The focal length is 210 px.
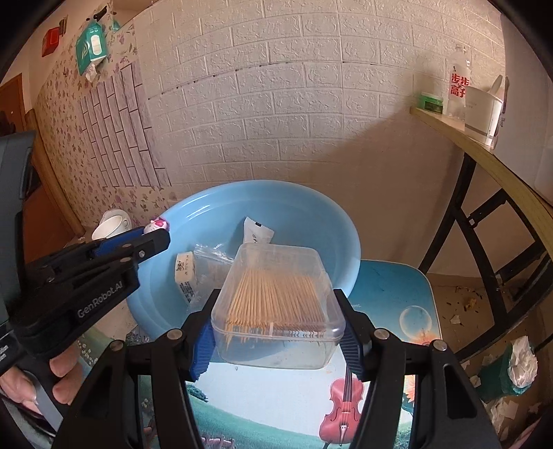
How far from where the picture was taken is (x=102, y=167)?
2.819 feet

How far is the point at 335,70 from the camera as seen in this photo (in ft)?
1.340

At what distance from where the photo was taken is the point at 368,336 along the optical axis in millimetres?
72

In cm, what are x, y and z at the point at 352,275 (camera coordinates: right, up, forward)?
(6.1, -3.2, 16.3)

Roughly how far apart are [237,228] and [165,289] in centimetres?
14.8

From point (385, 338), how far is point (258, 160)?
665 mm

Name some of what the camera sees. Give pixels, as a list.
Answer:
- toothpick box [276,304]

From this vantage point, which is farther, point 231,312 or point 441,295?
point 441,295

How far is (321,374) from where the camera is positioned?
0.602 ft

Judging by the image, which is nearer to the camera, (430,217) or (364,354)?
(364,354)

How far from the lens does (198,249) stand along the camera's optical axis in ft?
0.873

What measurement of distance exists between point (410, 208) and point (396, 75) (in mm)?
431

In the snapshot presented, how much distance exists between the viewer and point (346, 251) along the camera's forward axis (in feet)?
0.622

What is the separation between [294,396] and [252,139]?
651mm

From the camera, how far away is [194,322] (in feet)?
0.271

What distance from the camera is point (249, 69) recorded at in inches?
17.92

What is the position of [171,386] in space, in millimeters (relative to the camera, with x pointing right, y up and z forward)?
(-32, -45, 46)

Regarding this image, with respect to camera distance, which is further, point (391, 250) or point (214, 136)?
point (391, 250)
